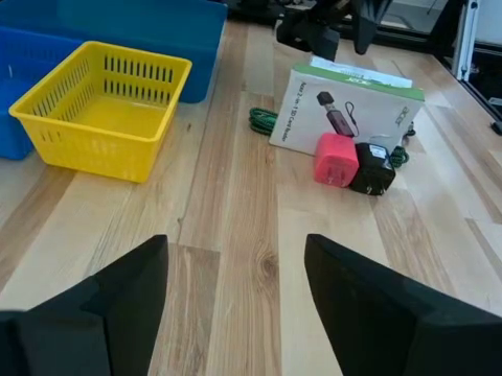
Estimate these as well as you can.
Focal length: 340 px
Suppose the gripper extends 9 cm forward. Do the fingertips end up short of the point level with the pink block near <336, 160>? Yes
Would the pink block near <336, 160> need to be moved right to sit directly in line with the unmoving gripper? No
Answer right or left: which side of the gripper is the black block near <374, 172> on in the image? Right
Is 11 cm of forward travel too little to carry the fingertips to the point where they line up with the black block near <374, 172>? Yes
